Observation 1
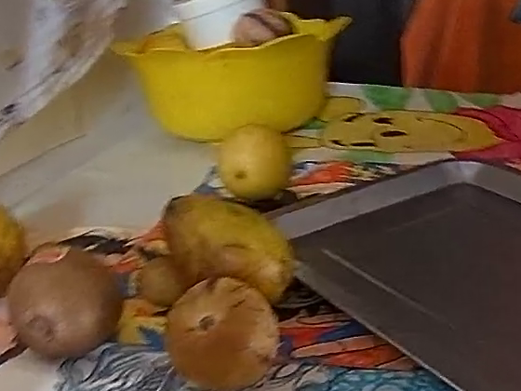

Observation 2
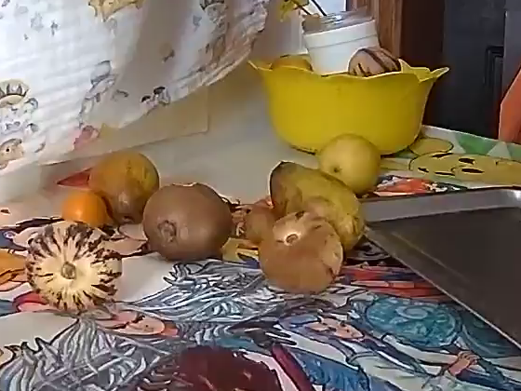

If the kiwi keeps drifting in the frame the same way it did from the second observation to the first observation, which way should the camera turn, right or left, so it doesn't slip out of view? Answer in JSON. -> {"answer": "left"}
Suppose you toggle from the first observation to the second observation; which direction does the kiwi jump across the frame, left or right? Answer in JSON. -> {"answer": "right"}
